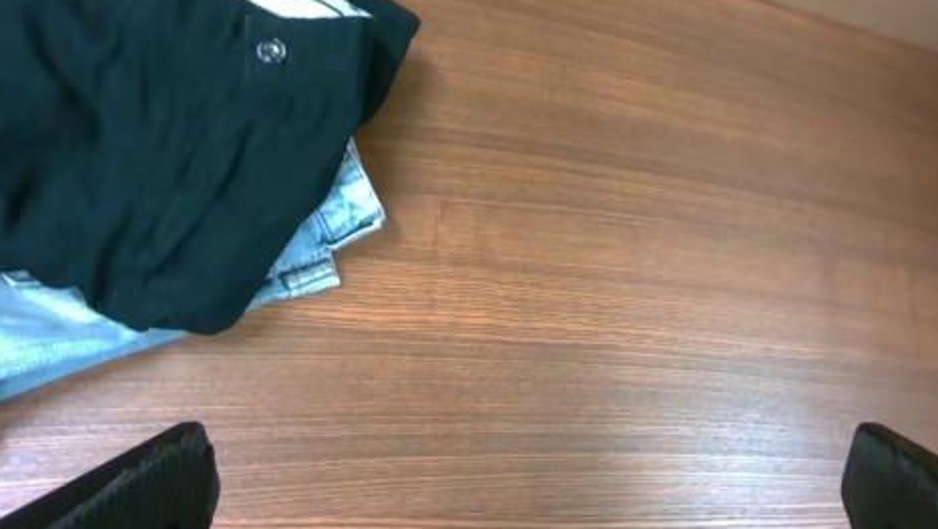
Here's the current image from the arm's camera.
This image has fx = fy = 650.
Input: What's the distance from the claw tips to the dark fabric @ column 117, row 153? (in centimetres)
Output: The distance from the fingertips to the dark fabric @ column 117, row 153 is 34.9 cm.
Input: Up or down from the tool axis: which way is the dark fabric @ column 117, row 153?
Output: For pointing at the dark fabric @ column 117, row 153, the required vertical shift in gripper coordinates is down.
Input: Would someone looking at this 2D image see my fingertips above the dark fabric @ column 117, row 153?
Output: No.
